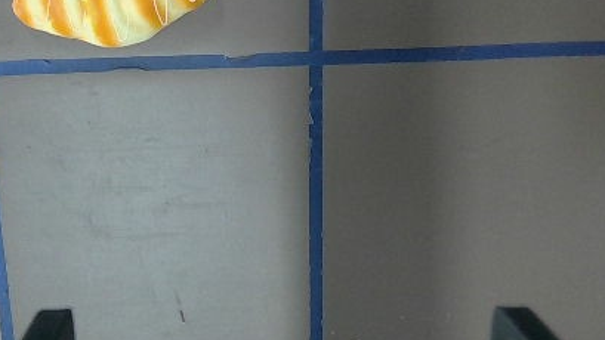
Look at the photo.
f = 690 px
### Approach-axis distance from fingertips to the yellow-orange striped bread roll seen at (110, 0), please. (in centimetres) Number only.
30.3

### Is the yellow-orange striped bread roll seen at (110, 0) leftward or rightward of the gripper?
left

